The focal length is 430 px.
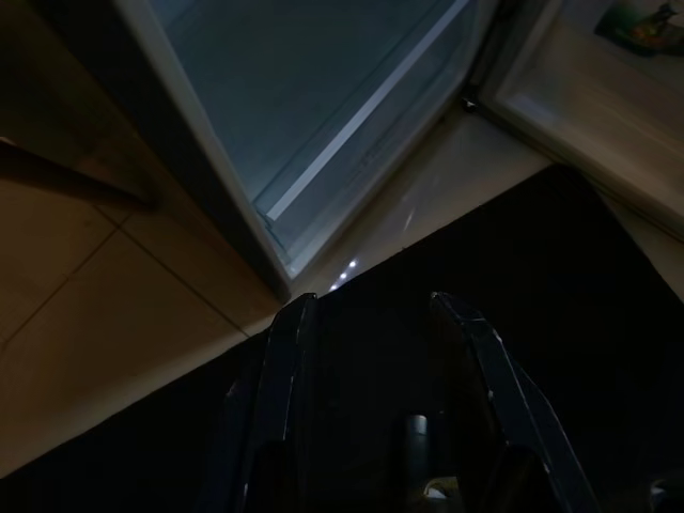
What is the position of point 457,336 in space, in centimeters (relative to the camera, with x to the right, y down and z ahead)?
(2.3, 1.6, 8.7)

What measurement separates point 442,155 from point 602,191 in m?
0.280

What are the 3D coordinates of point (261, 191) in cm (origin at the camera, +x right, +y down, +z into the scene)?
(-8.6, -6.8, 44.8)

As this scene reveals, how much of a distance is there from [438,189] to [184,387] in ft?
1.715

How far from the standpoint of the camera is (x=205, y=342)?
2.175 ft

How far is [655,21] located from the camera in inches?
14.96

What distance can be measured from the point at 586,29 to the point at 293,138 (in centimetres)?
31.7

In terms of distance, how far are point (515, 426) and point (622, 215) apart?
0.797 m

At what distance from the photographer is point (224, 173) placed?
0.895ft

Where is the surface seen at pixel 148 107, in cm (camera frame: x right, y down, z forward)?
(-9.1, -7.0, 19.6)

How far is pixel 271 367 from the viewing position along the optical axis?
0.075m

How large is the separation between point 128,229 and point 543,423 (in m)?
0.751

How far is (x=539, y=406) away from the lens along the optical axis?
0.230ft

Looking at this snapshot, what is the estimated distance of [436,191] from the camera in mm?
732

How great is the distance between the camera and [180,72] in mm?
185

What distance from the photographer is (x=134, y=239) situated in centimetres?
70.1

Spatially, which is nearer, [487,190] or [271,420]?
[271,420]

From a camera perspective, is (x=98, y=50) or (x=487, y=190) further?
(x=487, y=190)

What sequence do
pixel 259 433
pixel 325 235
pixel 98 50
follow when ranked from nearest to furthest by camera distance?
pixel 259 433
pixel 98 50
pixel 325 235

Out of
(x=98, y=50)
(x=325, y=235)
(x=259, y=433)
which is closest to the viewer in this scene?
(x=259, y=433)

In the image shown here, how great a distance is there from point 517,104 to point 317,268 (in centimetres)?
42.1

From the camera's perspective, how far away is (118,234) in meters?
0.703

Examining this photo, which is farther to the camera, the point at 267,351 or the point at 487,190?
the point at 487,190
